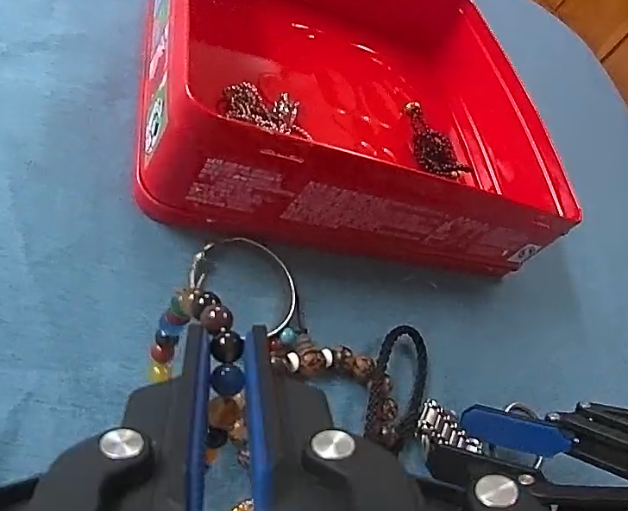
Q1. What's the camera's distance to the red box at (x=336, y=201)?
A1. Roughly 228 millimeters

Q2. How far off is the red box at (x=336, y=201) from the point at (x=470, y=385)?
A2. Roughly 131 millimeters

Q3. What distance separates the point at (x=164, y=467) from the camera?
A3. Roughly 76 millimeters

